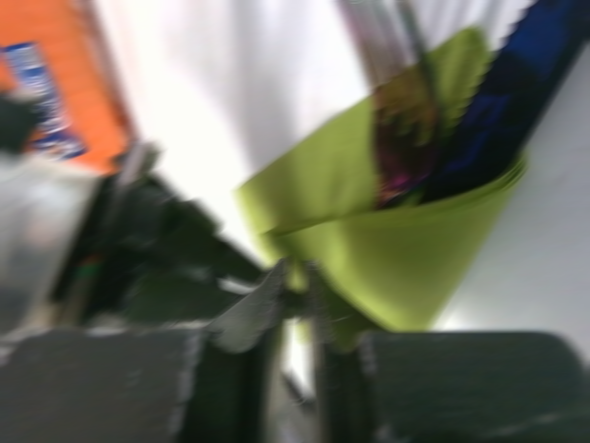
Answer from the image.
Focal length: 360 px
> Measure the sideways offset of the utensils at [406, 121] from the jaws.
right 3.3 centimetres
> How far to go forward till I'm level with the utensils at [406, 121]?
approximately 1.1 centimetres
